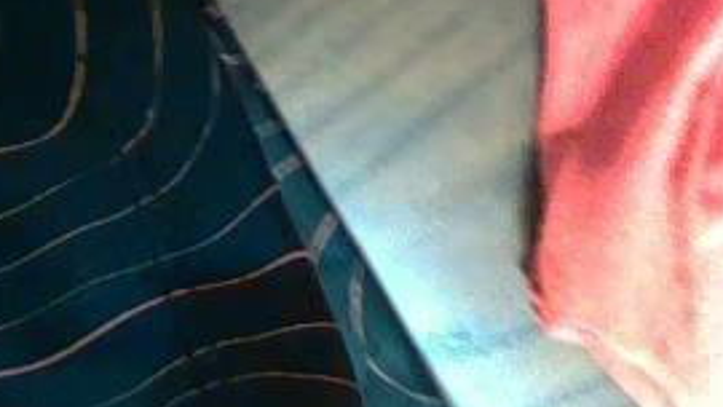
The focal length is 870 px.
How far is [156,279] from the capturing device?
179 mm

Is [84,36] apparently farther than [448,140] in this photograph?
No

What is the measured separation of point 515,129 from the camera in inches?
7.41

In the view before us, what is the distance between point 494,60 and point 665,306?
0.067 metres

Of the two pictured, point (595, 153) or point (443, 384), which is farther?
point (443, 384)

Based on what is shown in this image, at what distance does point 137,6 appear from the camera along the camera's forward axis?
0.526 ft

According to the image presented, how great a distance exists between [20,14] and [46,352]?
0.069 m

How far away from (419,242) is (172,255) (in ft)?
0.175

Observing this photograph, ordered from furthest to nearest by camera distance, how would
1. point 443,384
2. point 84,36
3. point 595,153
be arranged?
point 443,384
point 595,153
point 84,36

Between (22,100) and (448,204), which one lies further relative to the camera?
(448,204)

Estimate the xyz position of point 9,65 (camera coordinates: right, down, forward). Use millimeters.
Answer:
(-64, -25, 159)

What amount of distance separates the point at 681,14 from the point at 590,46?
0.017 metres

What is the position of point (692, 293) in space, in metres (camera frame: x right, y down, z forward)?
(0.073, 0.020, 0.194)

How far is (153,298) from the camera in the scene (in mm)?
181

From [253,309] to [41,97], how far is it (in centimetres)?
6.1

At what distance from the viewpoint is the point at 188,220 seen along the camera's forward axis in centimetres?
17.7

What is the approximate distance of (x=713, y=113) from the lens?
0.179 m

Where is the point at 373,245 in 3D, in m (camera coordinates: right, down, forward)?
(0.002, 0.009, 0.190)

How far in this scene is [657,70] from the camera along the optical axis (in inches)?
6.92

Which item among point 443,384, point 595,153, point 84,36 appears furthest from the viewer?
point 443,384

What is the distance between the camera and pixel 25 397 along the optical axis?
0.591 ft

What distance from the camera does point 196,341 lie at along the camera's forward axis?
185 millimetres

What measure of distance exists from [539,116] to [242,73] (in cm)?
6.3
